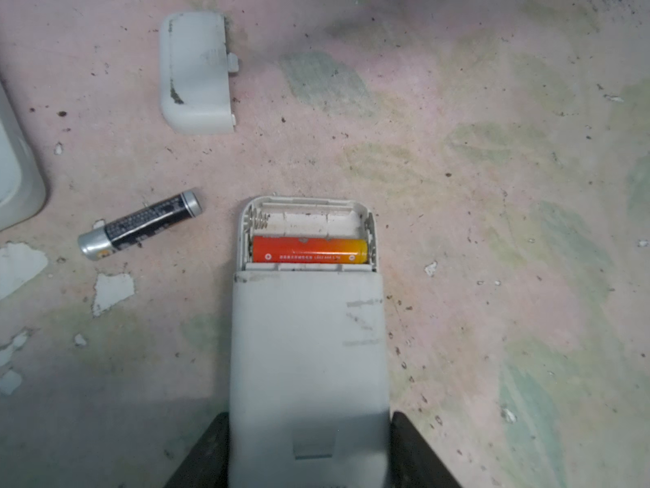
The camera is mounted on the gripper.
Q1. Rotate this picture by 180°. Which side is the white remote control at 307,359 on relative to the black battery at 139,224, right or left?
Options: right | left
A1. left

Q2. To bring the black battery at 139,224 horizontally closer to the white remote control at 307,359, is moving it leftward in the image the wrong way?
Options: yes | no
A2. yes

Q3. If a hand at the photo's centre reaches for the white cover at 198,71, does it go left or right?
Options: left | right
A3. left

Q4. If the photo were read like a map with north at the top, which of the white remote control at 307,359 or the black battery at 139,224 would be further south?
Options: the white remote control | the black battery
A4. the white remote control

